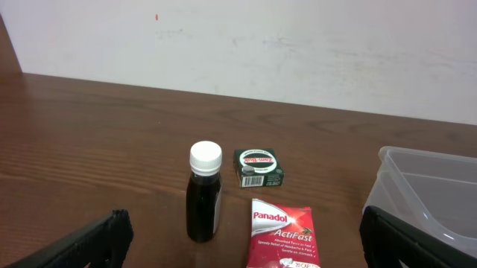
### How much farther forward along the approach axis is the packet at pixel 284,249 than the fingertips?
9.0 centimetres ahead.

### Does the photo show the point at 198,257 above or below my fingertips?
The point at 198,257 appears below the fingertips in the photo.

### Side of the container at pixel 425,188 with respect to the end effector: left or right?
Right, judging by the image.

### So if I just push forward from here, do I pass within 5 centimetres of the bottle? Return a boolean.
False

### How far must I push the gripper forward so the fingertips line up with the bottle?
11.2 centimetres ahead.

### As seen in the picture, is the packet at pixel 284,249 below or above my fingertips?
In the picture, the packet at pixel 284,249 is below the fingertips.

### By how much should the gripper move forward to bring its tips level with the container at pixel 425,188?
About 17.9 centimetres along the axis.

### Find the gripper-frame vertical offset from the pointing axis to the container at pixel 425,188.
Move 12.8 centimetres down.

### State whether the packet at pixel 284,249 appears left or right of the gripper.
My answer: right.

